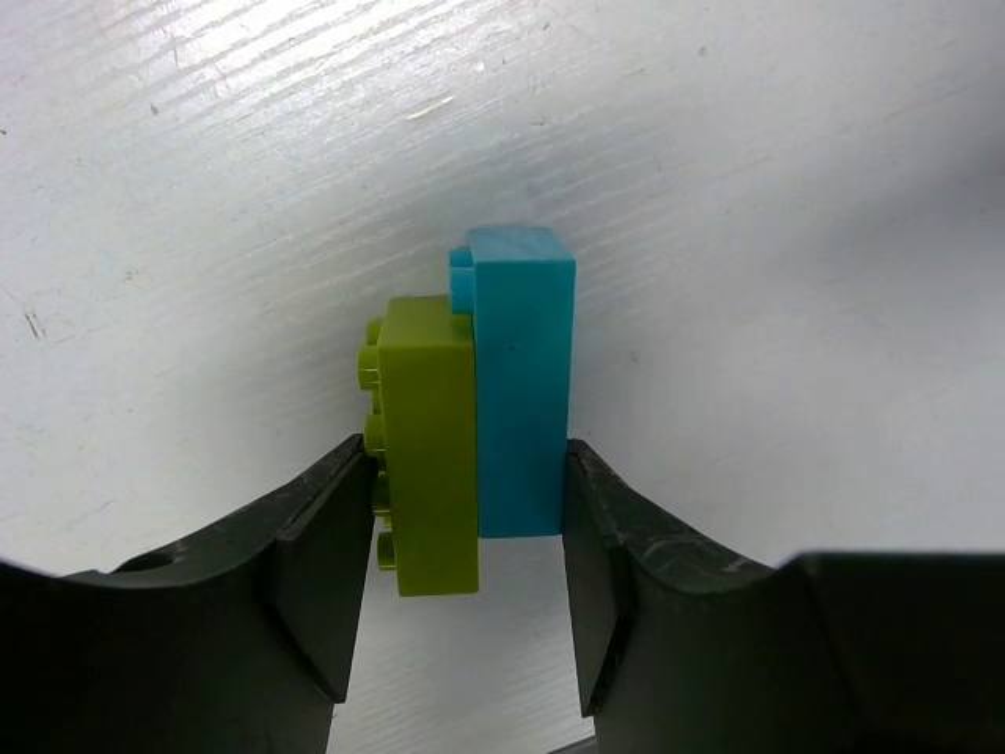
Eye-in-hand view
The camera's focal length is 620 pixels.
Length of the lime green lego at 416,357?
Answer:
around 2.7in
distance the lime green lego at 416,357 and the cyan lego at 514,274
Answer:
around 1.0in
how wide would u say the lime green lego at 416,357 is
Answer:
around 0.9in
